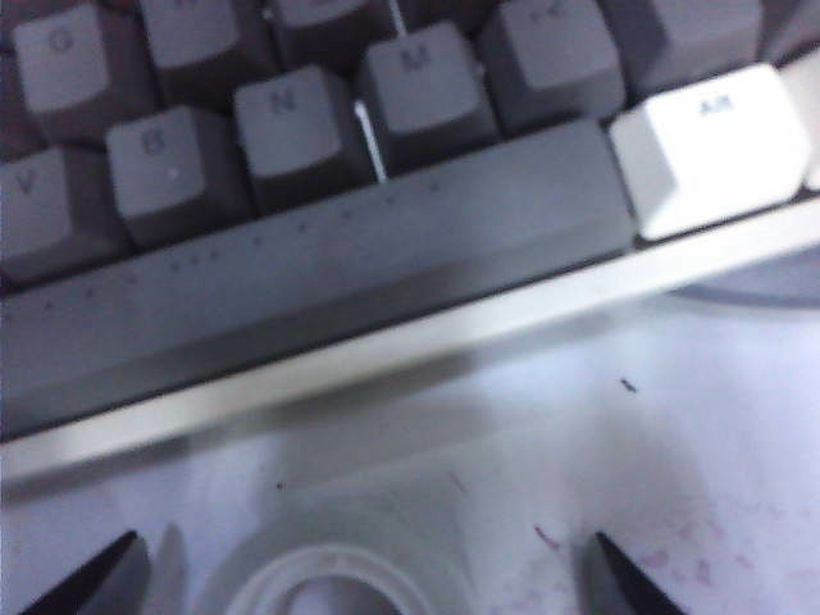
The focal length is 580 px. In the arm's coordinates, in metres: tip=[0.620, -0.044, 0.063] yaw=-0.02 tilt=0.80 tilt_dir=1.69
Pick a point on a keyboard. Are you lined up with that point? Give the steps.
Keyboard: pixel (240, 208)
Where the gripper would land if lowered vertically: (373, 538)
Error right in the picture ≈ -0.015 m
Error up in the picture ≈ 0.048 m
Picture right, in the arm's axes = (cos(yaw), sin(yaw)) = (cos(-0.02), sin(-0.02)) = (1.000, -0.020)
Picture up, in the arm's axes = (-sin(yaw), cos(yaw)) = (0.020, 1.000)
Move = error right * picture right + error up * picture up = -0.015 * (1.000, -0.020) + 0.048 * (0.020, 1.000) = (-0.014, 0.048) m
Goal = tip + move = (0.620, -0.044) + (-0.014, 0.048) = (0.606, 0.004) m
Length of the move = sqrt((-0.014)^2 + 0.048^2) = 0.050 m
Lined up (within 0.02 m)? 0.050 >= 0.02, so no
